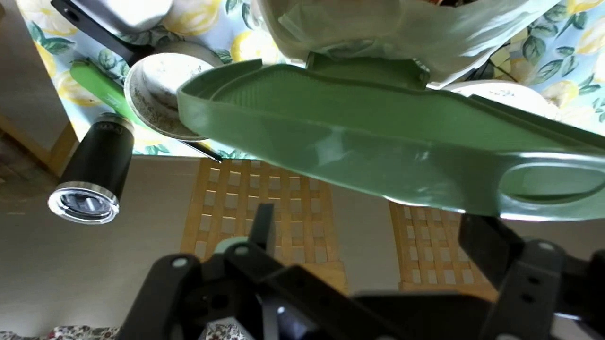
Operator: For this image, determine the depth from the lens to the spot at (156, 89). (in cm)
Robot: The camera is 58.0 cm from the spot at (156, 89).
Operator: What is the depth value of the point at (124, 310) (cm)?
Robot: Roughly 125.6 cm from the viewpoint.
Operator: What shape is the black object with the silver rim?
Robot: It is shaped like a cylinder.
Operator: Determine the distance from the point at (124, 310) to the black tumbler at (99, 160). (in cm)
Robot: Straight line: 93.5 cm.
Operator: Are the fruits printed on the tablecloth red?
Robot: No, they're yellow.
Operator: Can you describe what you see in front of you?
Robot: A table with a fruit-and-leaf patterned cloth holds a green tray, a round pale dish, a black cylinder with a silver rim and some other items. Slatted wooden chairs stand beside the table on a plain floor. My dark gripper parts are visible along the bottom of the view.
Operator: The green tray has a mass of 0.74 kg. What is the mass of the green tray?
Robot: 0.74 kg
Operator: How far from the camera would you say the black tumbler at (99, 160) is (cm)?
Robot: The camera is 55.1 cm from the black tumbler at (99, 160).
